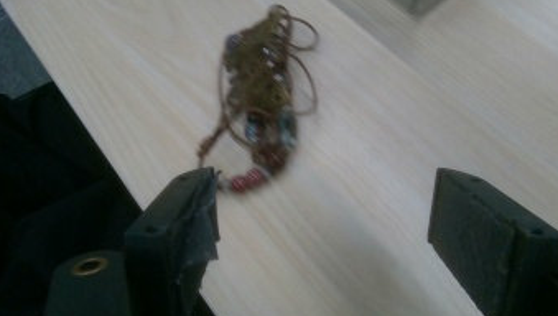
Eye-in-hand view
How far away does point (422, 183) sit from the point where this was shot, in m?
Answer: 0.150 m.
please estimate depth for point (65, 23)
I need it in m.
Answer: 0.210 m.
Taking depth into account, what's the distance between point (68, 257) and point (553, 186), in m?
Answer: 0.259 m.
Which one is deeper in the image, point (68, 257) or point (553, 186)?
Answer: Point (68, 257).
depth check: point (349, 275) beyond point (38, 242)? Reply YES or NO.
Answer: NO.
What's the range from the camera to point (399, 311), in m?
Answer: 0.134 m.
